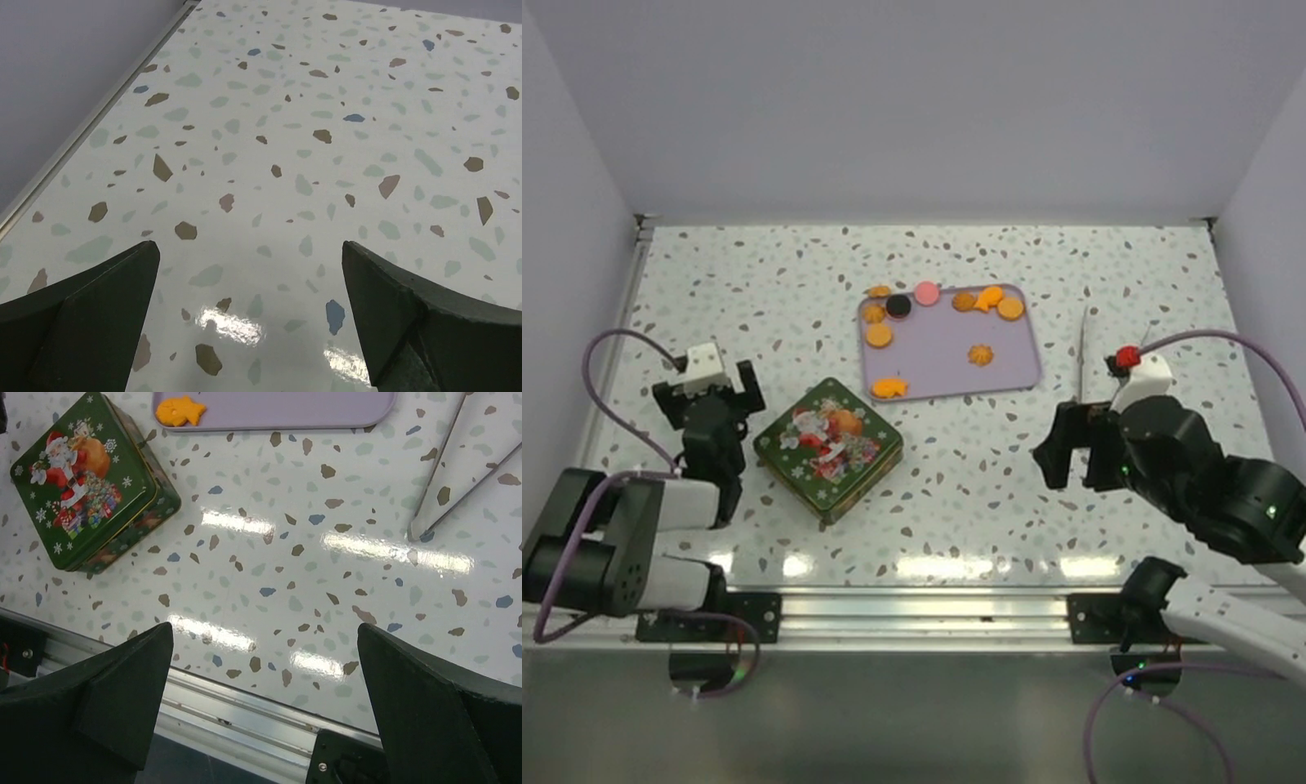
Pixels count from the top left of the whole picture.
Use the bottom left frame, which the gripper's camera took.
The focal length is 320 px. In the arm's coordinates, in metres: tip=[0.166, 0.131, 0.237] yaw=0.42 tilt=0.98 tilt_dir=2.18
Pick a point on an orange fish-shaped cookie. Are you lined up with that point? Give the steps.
Orange fish-shaped cookie: at (181, 410)
Going straight down, the gripper lands at: (321, 623)
Error right in the image ≈ -0.168 m
Error up in the image ≈ 0.268 m
Image right, in the arm's axes = (cos(yaw), sin(yaw)) = (cos(0.42), sin(0.42)) = (0.913, 0.408)
Image up, in the arm's axes = (-sin(yaw), cos(yaw)) = (-0.408, 0.913)
Move = error right × image right + error up × image up = -0.168 × (0.913, 0.408) + 0.268 × (-0.408, 0.913) = (-0.263, 0.176) m
Goal = tip + move = (0.166, 0.131) + (-0.263, 0.176) = (-0.097, 0.307) m
Length of the move = √((-0.263)² + 0.176²) = 0.316 m
Lined up (within 0.02 m)? 0.316 ≥ 0.02, so no
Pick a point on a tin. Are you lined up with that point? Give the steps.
Tin: at (90, 483)
Going straight down, the gripper lands at: (321, 623)
Error right in the image ≈ -0.258 m
Error up in the image ≈ 0.165 m
Image right, in the arm's axes = (cos(yaw), sin(yaw)) = (cos(0.42), sin(0.42)) = (0.913, 0.408)
Image up, in the arm's axes = (-sin(yaw), cos(yaw)) = (-0.408, 0.913)
Move = error right × image right + error up × image up = -0.258 × (0.913, 0.408) + 0.165 × (-0.408, 0.913) = (-0.303, 0.045) m
Goal = tip + move = (0.166, 0.131) + (-0.303, 0.045) = (-0.137, 0.176) m
Length of the move = √((-0.303)² + 0.045²) = 0.306 m
Lined up (within 0.02 m)? 0.306 ≥ 0.02, so no
